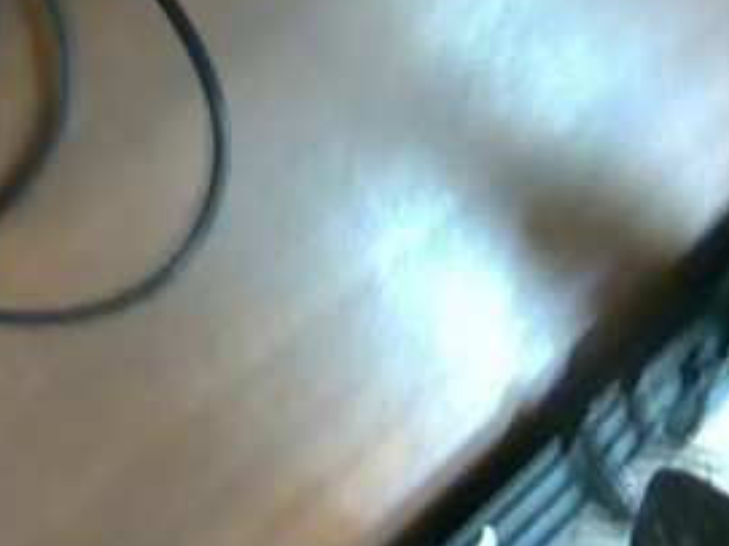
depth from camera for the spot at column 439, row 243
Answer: Estimated at 44.2 centimeters.
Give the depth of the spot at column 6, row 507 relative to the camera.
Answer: I'd say 34.8 centimeters.
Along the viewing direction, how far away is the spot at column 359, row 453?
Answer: The depth is 45.3 centimeters.
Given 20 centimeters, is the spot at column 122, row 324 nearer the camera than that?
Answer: Nope.
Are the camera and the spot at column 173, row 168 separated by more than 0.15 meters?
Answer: Yep.
